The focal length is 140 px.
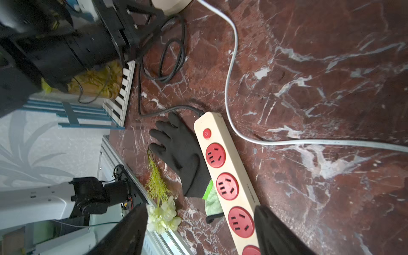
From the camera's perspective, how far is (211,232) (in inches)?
10.23

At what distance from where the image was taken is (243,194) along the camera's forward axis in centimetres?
19.3

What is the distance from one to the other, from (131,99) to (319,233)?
52.4 centimetres

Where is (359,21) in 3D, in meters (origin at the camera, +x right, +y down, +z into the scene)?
(0.166, -0.103, 0.148)

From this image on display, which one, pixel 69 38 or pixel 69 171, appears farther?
pixel 69 171

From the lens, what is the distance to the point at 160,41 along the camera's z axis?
0.381 metres

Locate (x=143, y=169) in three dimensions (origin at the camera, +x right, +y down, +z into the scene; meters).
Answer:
(-0.162, 0.112, 0.418)

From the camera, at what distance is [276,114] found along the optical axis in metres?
0.196

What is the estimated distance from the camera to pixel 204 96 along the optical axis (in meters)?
0.278

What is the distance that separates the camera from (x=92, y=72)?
1.481 ft

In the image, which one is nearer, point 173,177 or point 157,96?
point 173,177

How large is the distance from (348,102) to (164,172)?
1.137 ft

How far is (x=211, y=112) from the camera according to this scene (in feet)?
0.763

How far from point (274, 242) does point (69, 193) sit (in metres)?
0.445

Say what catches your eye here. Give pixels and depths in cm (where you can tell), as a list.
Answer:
- white cord (227, 89)
- cream power strip (228, 168): 20.9 cm

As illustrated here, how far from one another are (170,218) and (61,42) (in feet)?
1.096

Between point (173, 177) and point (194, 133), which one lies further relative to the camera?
point (173, 177)

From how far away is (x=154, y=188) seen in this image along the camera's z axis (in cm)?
36.3
